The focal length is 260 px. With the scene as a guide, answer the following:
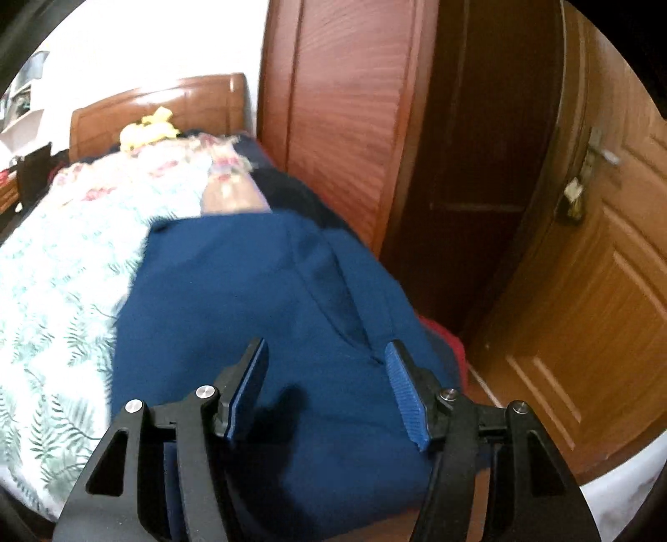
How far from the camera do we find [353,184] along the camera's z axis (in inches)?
21.01

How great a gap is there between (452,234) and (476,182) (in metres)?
0.127

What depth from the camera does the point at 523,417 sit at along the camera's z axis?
0.054m

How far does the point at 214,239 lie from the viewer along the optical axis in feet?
0.758

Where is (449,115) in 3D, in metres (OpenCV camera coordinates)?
(0.195, -0.256, 0.314)

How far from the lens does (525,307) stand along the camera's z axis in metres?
0.634

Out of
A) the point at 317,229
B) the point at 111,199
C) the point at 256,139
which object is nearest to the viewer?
the point at 317,229

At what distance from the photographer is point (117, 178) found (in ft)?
2.962

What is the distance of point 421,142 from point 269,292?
0.323 meters

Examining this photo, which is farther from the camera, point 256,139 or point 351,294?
point 256,139

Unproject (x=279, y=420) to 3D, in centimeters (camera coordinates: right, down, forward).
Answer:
(-2.4, 7.5, 11.8)

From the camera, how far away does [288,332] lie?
0.165 m

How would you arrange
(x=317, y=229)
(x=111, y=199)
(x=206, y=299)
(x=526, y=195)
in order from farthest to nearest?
(x=111, y=199), (x=526, y=195), (x=317, y=229), (x=206, y=299)

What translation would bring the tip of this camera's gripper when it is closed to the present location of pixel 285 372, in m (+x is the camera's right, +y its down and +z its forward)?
(-0.025, 0.020, 0.013)

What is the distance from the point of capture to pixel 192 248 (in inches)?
8.82

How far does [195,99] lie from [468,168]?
6.091 ft

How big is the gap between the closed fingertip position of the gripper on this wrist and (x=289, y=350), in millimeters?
37

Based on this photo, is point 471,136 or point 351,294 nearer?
point 351,294

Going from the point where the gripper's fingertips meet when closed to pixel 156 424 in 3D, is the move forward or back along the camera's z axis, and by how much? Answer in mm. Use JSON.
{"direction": "back", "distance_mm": 71}

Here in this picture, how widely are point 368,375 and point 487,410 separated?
8.4cm

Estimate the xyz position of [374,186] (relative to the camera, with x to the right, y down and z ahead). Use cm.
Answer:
(9.2, -17.1, 45.9)

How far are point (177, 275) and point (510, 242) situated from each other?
815 mm

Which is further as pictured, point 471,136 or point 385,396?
point 471,136

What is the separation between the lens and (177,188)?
2.254ft

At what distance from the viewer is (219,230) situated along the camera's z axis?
9.42 inches

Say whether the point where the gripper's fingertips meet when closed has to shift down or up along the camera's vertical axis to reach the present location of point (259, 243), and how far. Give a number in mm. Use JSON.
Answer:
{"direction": "up", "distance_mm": 66}

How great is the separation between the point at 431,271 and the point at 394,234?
174 mm
